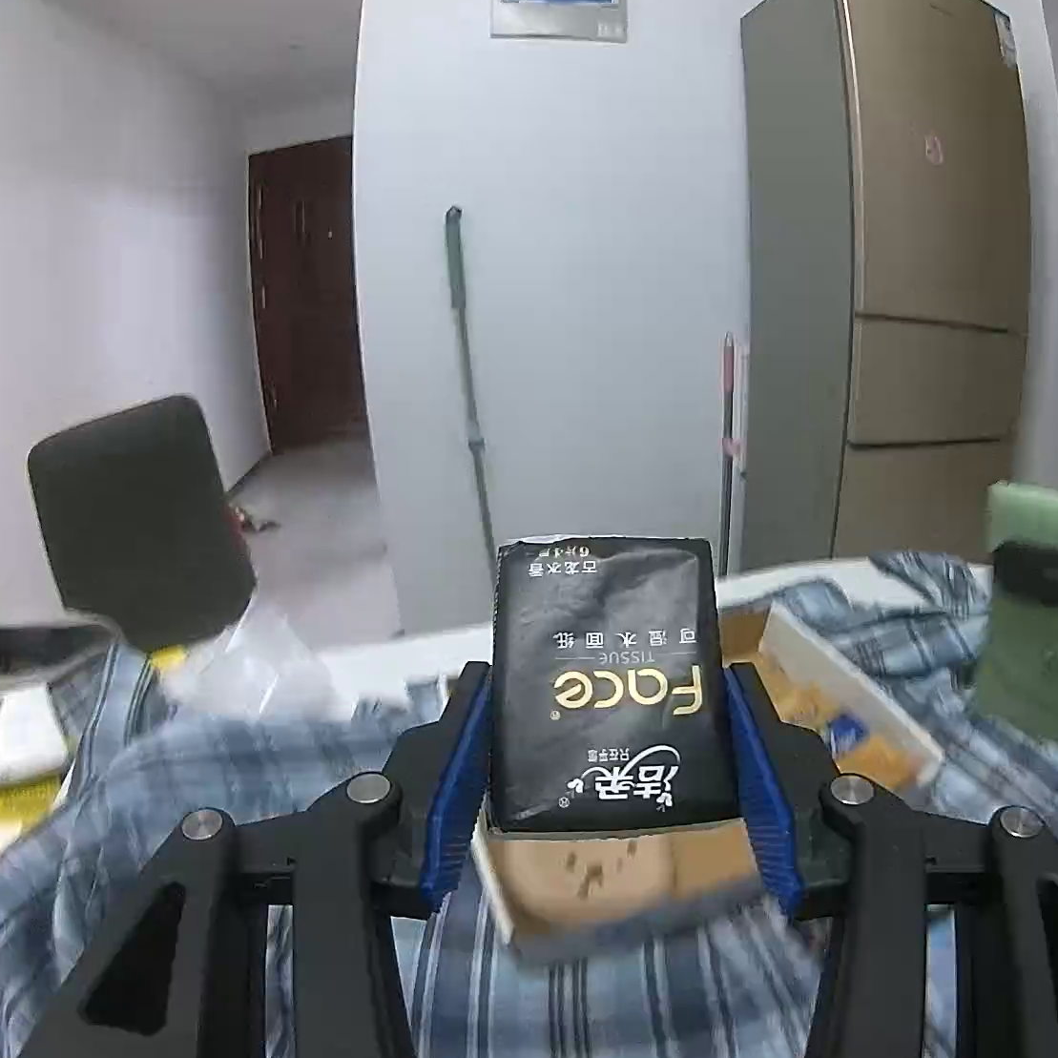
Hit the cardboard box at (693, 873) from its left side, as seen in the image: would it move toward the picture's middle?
no
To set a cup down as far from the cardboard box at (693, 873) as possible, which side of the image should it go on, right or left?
left
